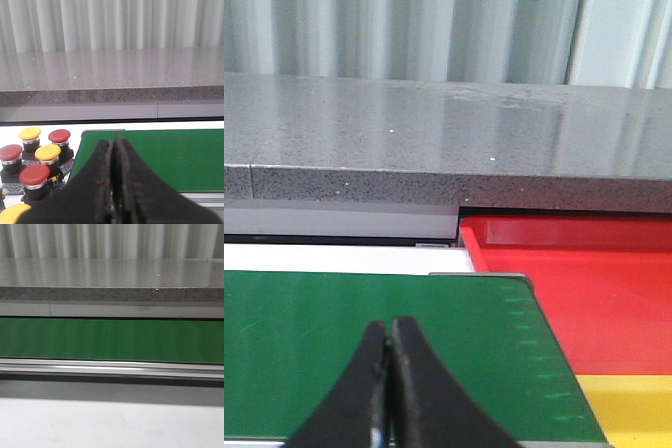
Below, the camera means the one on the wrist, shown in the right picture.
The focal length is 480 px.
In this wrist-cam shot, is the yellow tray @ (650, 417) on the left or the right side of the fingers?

right

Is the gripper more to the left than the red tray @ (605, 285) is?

yep

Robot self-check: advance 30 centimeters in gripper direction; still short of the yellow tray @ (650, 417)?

nope

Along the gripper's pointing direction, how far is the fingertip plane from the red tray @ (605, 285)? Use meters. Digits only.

0.333

